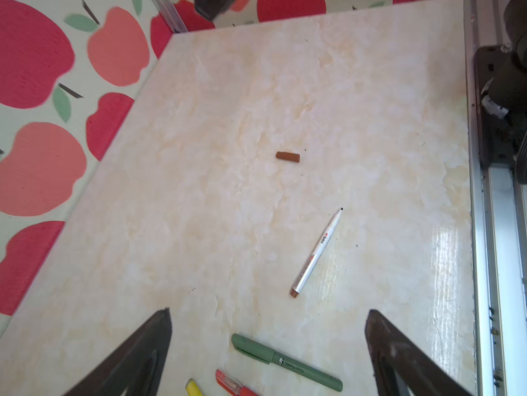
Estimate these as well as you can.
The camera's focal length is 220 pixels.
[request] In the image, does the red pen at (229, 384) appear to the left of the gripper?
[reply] Yep.
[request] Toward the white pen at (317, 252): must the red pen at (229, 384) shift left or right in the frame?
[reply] Right.
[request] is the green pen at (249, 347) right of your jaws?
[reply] Nope.
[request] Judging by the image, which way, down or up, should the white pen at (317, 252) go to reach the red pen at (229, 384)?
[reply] Down.
